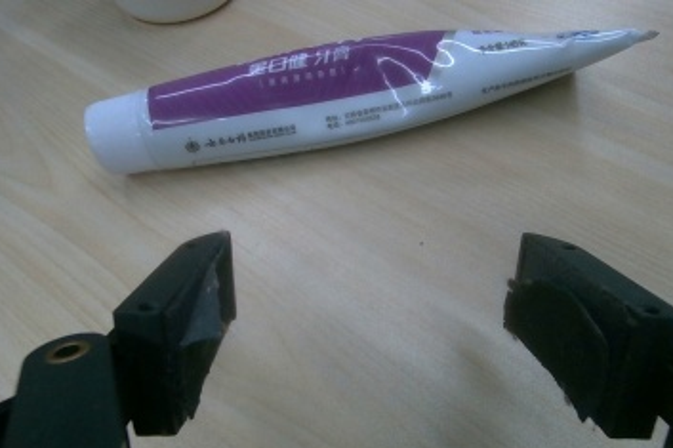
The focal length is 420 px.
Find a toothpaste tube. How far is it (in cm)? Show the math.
Location: (342, 86)
Opposite edges: (362, 39), (381, 134)
Span in pixels = √((381 − 362)² + (134 − 39)²) = 97 px
Physical span ≈ 3.5 cm
Depth = focal length × physical span ÷ span in pixels = 420 × 3.5 ÷ 97 = 15.2 cm
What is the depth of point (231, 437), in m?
0.113
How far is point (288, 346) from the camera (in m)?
0.125
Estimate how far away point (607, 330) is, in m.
0.065
